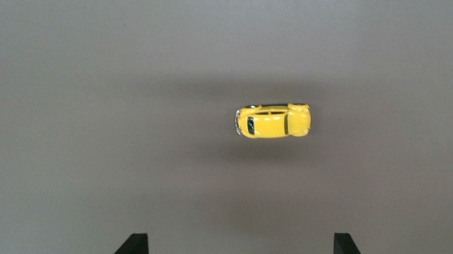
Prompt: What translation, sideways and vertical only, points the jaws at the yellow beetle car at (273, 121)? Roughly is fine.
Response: 3 cm right, 4 cm up

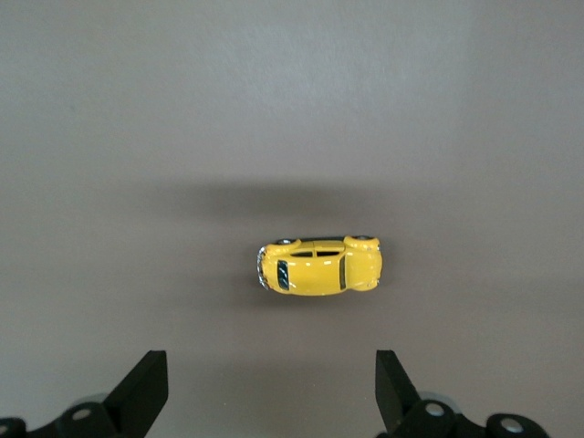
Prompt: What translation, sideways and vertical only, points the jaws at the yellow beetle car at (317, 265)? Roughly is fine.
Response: 3 cm right, 2 cm up

